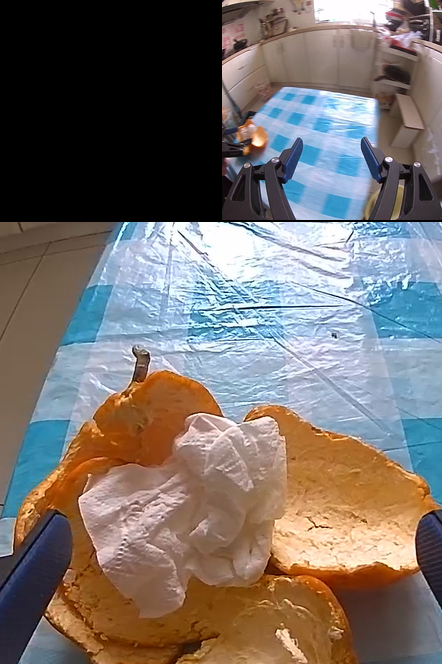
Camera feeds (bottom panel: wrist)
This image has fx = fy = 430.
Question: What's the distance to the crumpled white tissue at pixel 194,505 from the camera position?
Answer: about 13.6 centimeters

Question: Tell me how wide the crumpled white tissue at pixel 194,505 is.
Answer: about 4.9 centimeters

